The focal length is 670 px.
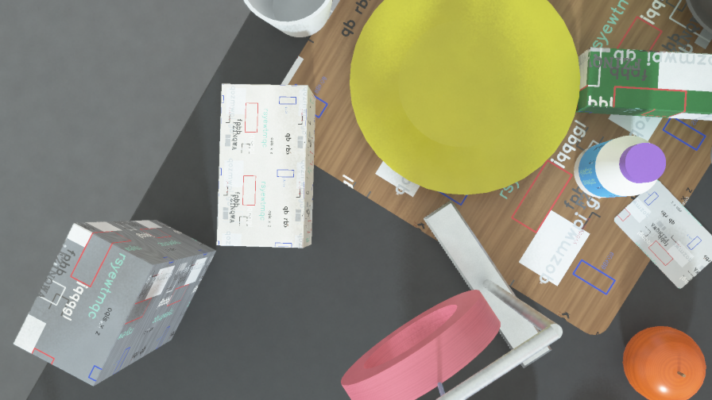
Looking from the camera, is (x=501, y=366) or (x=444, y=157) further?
(x=444, y=157)

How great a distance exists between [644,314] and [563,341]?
0.076 m

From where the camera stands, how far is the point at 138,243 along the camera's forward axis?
49.3 cm

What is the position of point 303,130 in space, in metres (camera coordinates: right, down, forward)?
(-0.043, -0.057, 0.554)

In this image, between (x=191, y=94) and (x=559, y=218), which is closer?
(x=559, y=218)

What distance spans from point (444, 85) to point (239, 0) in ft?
3.203

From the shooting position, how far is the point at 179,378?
62.0 cm

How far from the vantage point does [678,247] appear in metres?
0.600

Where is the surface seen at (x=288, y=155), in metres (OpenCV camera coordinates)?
(-0.056, -0.036, 0.554)

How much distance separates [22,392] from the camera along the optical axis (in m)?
1.470

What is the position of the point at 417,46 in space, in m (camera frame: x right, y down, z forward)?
(0.056, -0.140, 0.611)

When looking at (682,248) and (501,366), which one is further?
(682,248)

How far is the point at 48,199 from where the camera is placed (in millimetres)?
1475

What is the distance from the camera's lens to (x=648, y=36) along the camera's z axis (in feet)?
1.987

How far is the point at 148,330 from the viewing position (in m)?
0.525

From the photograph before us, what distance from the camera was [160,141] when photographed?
1.466 m

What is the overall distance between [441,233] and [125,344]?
0.279 m

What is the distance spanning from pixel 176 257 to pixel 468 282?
25.4 centimetres

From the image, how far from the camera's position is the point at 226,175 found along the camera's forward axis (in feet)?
1.825

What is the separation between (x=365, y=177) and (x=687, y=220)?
292 mm

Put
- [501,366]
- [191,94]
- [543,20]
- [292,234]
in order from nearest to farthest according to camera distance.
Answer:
[501,366] → [292,234] → [543,20] → [191,94]

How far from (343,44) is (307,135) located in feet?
0.365

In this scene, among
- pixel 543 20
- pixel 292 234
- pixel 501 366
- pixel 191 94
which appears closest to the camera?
pixel 501 366
